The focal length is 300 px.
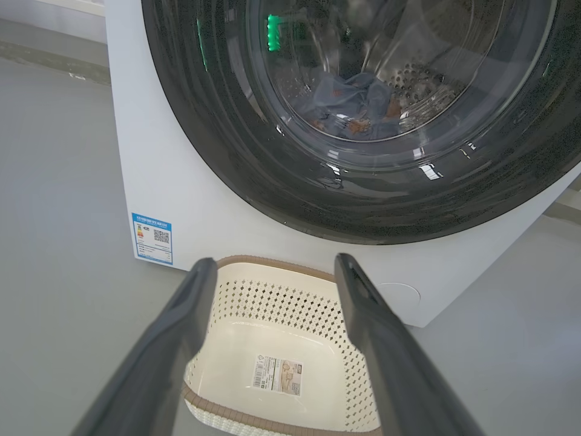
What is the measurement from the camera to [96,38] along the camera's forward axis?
3.638 feet

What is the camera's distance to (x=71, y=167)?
0.704m

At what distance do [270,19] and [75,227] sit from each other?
54.4 centimetres

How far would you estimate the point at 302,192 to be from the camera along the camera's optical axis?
37.9 centimetres

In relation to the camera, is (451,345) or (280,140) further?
(451,345)

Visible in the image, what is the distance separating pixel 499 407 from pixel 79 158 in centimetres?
106.2

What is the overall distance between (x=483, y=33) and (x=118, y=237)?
665mm

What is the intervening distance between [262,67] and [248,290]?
0.338 meters

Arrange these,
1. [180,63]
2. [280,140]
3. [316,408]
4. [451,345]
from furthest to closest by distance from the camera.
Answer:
[451,345] > [316,408] > [280,140] > [180,63]

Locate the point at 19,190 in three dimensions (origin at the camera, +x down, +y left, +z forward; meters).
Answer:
(-0.059, 0.591, 0.606)

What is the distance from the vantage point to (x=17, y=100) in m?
0.861

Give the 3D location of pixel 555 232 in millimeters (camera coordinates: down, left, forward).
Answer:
(55, -1008, 1132)

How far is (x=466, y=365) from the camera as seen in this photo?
579 millimetres

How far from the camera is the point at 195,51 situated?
29.1 centimetres

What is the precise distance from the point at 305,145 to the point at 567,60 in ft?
0.890

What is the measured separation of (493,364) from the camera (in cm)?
59.9

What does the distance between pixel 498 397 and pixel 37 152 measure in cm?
114.6

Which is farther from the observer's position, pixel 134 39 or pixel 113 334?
pixel 113 334

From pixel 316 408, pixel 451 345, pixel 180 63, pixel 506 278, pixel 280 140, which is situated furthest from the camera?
pixel 506 278

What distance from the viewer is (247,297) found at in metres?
0.504

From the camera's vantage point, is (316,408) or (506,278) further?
(506,278)

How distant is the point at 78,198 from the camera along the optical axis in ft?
2.083

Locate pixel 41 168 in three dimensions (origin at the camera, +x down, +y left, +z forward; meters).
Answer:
(-0.118, 0.597, 0.671)
